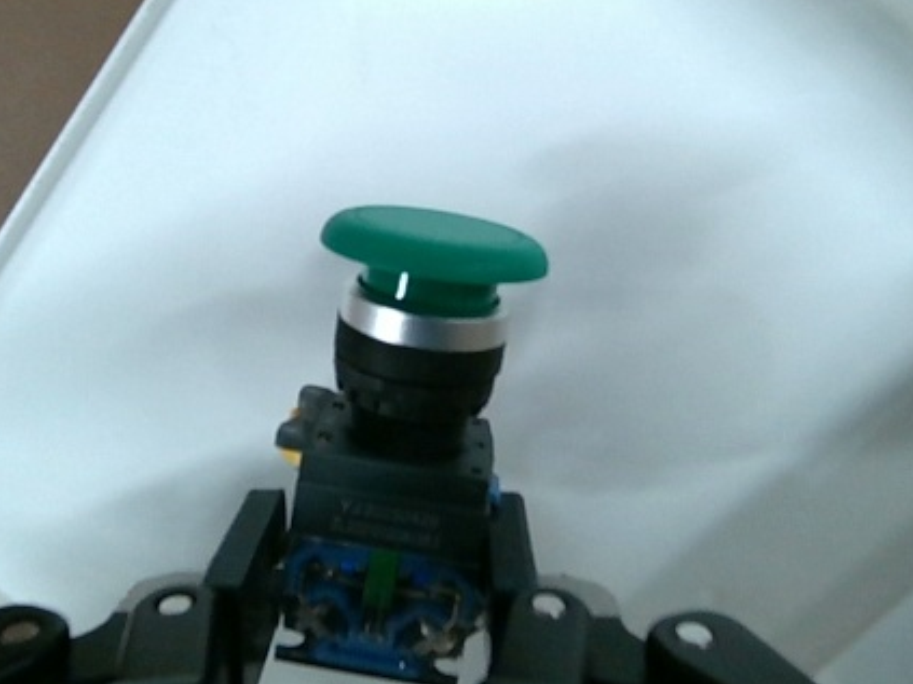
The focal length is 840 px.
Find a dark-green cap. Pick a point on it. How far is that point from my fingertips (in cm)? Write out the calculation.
Where the fingertips would meet: at (388, 542), depth ≈ 16.4 cm
Dark-green cap: at (434, 262), depth ≈ 14.2 cm
Ahead = object depth − fingertip depth = 14.2 − 16.4 = -2.2 cm
Right of the fingertips ≈ 0.9 cm
Down from the fingertips ≈ -5.6 cm
Distance = √(ahead² + right² + down²) = √((-2.2)² + 0.9² + (-5.6)²) = 6.1 cm
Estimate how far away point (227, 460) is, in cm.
25.5
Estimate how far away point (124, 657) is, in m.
0.107
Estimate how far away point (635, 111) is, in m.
0.218
